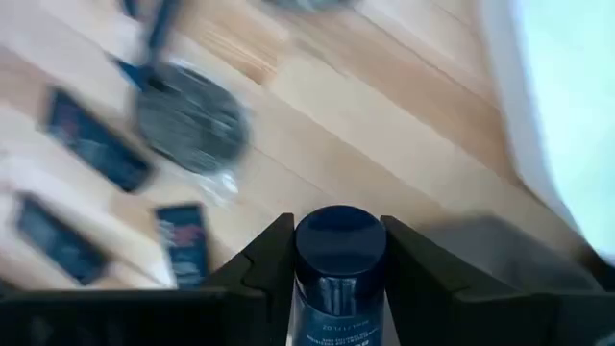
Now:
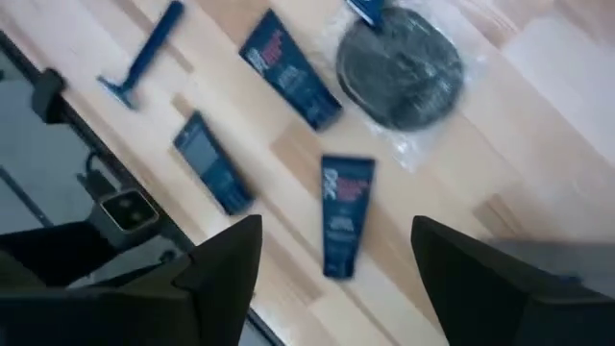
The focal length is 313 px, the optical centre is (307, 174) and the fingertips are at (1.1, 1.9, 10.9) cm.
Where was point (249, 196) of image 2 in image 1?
[101, 261]
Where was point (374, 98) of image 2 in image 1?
[176, 150]
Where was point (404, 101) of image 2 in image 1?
[200, 148]
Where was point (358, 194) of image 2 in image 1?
[195, 239]
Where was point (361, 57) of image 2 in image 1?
[155, 115]
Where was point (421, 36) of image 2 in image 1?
[197, 87]
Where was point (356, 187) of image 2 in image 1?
[191, 233]
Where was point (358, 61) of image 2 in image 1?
[154, 119]
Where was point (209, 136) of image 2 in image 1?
[45, 214]
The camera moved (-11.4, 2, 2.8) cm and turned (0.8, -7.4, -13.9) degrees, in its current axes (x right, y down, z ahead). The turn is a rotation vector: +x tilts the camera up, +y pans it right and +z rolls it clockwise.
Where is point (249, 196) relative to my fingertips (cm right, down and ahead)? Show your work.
Same point in image 1: (101, 261)
Lens distortion: small
Without the rotation = (101, 261) rotated by (-0.8, 7.4, 13.9) degrees = (140, 215)
Disparity in x = 140 - 249 = -109 px
Pixels from centre = 140 - 307 = -167 px
Depth = (focal length * move right - pixels from centre * move ahead) / disparity = (313 * (-11.4) - (-167) * 2.8) / (-109) = (-3568.2 - (-467.6)) / (-109) = -3100.6 / (-109) = 28.4 cm
Right of the camera = (x - centre x) * depth / focal length = (249 - 307) * 28.4 / 313 = -5.3 cm
Down from the camera = (y - centre y) * depth / focal length = (196 - 174) * 28.4 / 313 = 2.0 cm
Offset = (right, down, depth) - fingertips = (-5.3, 2.0, 28.4) - (1.1, 1.9, 10.9) = (-6.4, 0.1, 17.5) cm
Between the fingers? no
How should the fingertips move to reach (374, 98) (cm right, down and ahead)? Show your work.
Same point in image 1: (176, 150)
Lens distortion: small
Without the rotation = (176, 150) rotated by (-0.8, 7.4, 13.9) degrees = (230, 131)
Disparity in x = 230 - 374 = -144 px
Pixels from centre = 230 - 307 = -77 px
Depth = (focal length * move right - pixels from centre * move ahead) / disparity = (313 * (-11.4) - (-77) * 2.8) / (-144) = (-3568.2 - (-215.6)) / (-144) = -3352.6 / (-144) = 23.3 cm
Right of the camera = (x - centre x) * depth / focal length = (374 - 307) * 23.3 / 313 = 5.0 cm
Down from the camera = (y - centre y) * depth / focal length = (98 - 174) * 23.3 / 313 = -5.7 cm
Offset = (right, down, depth) - fingertips = (5.0, -5.7, 23.3) - (1.1, 1.9, 10.9) = (3.9, -7.6, 12.4) cm
Between the fingers? no
